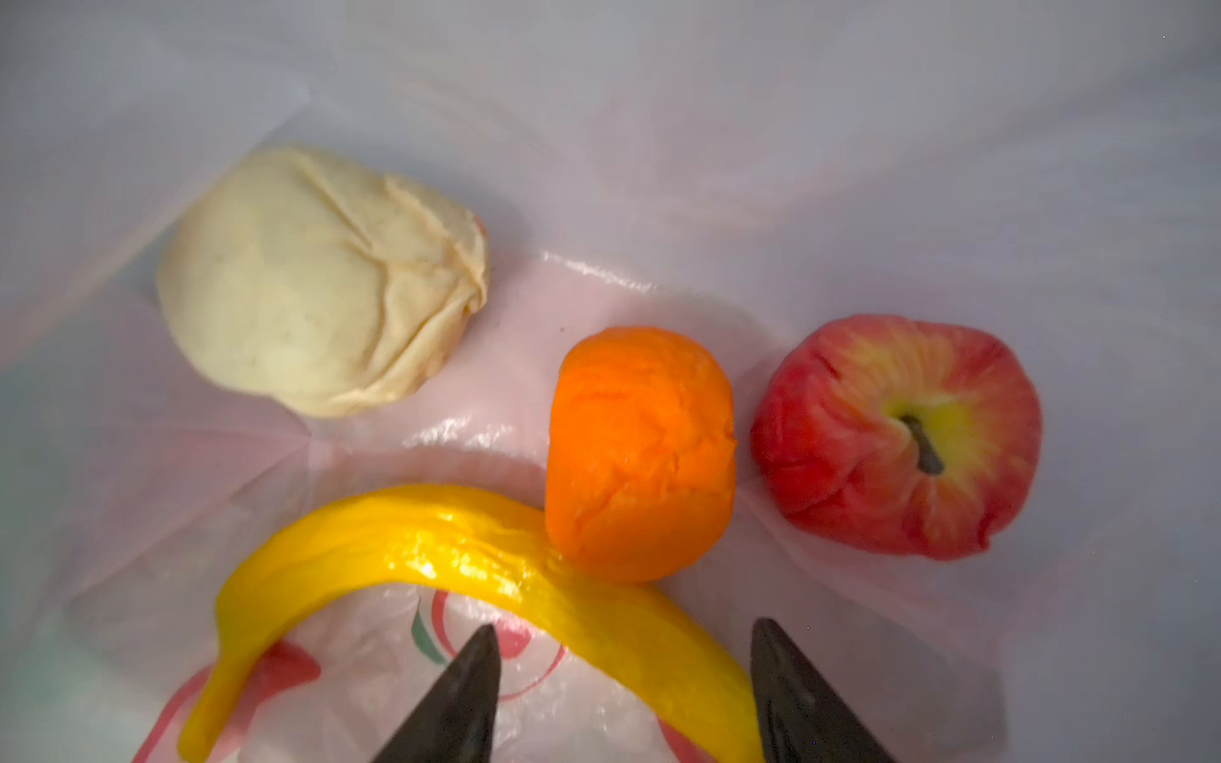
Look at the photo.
Is the orange fruit at [641, 478] more than 3.7cm wide from edge to edge? Answer: Yep
To reach the orange fruit at [641, 478], which way would the yellow banana need to slide across the image, right or left? Answer: Right
Given the location of the orange fruit at [641, 478], what camera-frame translation (left/right, up/down, forward/back) would bring the red apple at [896, 433] to it? Answer: Left: 6.8cm, then down: 1.0cm, then back: 0.6cm
